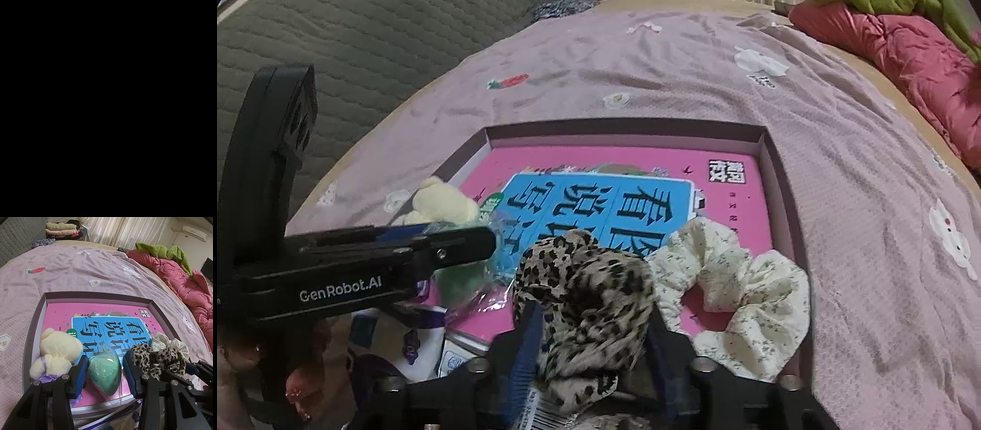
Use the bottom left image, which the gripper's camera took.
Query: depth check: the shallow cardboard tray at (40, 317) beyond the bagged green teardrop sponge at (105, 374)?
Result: Yes
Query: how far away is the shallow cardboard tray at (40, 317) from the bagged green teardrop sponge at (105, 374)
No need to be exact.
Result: The shallow cardboard tray at (40, 317) lies at a distance from the bagged green teardrop sponge at (105, 374) of about 16 centimeters.
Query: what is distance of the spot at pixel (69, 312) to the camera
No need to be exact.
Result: The spot at pixel (69, 312) is at a depth of 20 centimeters.
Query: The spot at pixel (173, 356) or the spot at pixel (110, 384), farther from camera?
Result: Of the pair the spot at pixel (173, 356) and the spot at pixel (110, 384), the one farther out is the spot at pixel (173, 356).
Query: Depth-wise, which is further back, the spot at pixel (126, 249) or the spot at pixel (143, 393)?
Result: Of the two, the spot at pixel (126, 249) and the spot at pixel (143, 393), the farther is the spot at pixel (126, 249).
